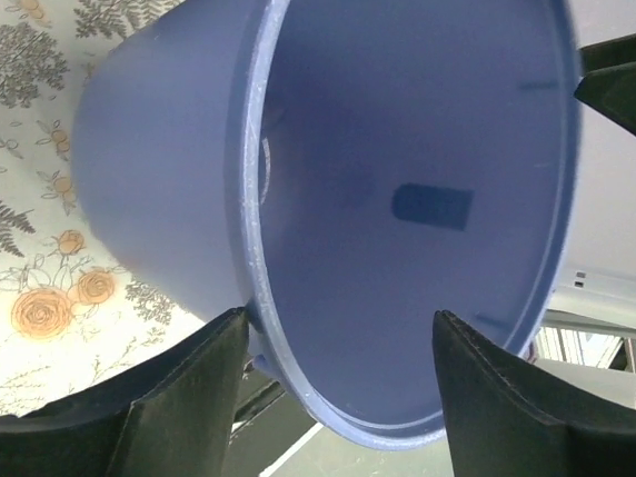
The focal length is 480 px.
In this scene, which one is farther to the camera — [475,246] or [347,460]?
[347,460]

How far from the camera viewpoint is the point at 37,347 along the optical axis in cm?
36.2

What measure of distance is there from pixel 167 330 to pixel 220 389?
1.080 ft

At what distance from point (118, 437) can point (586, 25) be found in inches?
30.47

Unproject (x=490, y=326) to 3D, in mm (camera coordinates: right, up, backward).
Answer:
(100, -51, -267)

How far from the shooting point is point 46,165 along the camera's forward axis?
0.370 m

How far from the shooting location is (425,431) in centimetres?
19.3

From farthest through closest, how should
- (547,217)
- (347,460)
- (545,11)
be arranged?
1. (347,460)
2. (547,217)
3. (545,11)

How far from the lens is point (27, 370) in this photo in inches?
14.10

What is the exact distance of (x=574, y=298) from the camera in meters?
0.471

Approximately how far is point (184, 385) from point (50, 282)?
0.328 metres

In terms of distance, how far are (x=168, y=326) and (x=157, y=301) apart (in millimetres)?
24

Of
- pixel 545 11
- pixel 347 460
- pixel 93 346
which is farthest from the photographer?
pixel 347 460

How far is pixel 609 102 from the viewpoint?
21.0 cm

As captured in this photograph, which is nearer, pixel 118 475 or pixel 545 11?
pixel 118 475

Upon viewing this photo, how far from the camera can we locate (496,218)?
29.3cm

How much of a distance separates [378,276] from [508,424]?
236mm

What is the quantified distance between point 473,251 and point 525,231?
0.034 meters

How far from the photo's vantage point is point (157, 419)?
3.10 inches

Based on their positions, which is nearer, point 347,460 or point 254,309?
point 254,309

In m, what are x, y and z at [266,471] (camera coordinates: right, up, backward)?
(-0.052, -0.239, -0.482)

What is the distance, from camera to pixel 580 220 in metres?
0.767

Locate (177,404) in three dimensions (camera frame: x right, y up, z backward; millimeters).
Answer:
(-26, -30, -88)
